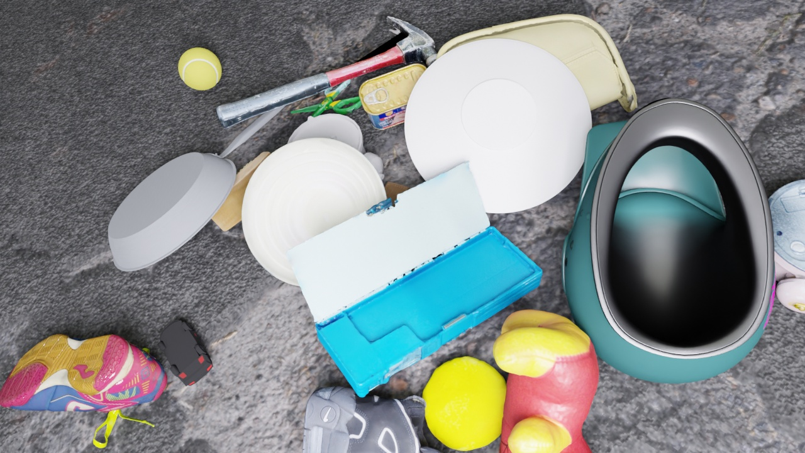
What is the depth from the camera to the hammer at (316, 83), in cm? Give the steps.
Edge pixels: (216, 109), (429, 36)
Real size parallel to the image plane ≈ 32.8 cm
Apparent size = √((429 − 216)² + (109 − 36)²) = 225 px
Focal length ≈ 580 px
Distance from the camera = focal length × real size ÷ apparent size = 580 × 32.8 ÷ 225 = 84.6 cm
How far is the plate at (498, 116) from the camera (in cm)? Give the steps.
Edge pixels: (404, 126), (591, 126)
Real size parallel to the image plane ≈ 22.7 cm
Apparent size = 591 − 404 = 187 px
Distance from the camera = focal length × real size ÷ apparent size = 580 × 22.7 ÷ 187 = 70.4 cm
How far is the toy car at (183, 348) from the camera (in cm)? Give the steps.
Edge pixels: (169, 323), (199, 379)
Real size parallel to the image plane ≈ 7.7 cm
Apparent size = √((199 − 169)² + (379 − 323)²) = 64 px
Distance from the camera = focal length × real size ÷ apparent size = 580 × 7.7 ÷ 64 = 69.8 cm
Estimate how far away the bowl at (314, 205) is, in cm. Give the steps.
Edge pixels: (252, 254), (358, 150)
Real size parallel to the image plane ≈ 18.0 cm
Apparent size = √((358 − 252)² + (254 − 150)²) = 148 px
Distance from the camera = focal length × real size ÷ apparent size = 580 × 18.0 ÷ 148 = 70.5 cm
